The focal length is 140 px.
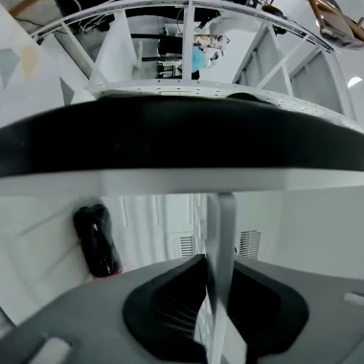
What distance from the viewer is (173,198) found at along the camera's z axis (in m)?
0.26

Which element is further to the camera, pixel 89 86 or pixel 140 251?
pixel 89 86

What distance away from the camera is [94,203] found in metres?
0.24

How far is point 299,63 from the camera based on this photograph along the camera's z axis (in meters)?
0.68

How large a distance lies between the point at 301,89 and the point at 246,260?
132.5 cm

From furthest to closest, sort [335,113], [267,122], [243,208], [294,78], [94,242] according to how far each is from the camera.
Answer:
[294,78] > [335,113] > [243,208] > [94,242] > [267,122]

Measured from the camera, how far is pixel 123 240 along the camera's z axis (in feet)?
0.90

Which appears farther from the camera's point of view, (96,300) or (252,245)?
(252,245)

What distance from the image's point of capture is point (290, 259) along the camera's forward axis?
0.22 m

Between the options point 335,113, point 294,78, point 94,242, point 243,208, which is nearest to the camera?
point 94,242

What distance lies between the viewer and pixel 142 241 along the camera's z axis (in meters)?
0.28

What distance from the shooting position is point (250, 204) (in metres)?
0.27

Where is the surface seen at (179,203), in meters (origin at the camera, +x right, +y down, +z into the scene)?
(-0.005, 0.039, 0.265)

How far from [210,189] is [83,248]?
0.27 metres

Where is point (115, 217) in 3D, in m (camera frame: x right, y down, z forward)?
(-0.127, 0.065, 0.265)

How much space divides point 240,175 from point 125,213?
262mm

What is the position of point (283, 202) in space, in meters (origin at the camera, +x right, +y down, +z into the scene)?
(0.209, 0.043, 0.253)

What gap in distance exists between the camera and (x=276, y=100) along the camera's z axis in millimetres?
403

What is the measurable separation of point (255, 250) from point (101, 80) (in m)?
0.70

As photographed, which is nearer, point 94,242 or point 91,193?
point 91,193

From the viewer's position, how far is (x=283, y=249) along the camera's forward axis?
0.24 meters

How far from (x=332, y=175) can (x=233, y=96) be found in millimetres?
471

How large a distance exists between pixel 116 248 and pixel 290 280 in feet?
0.96
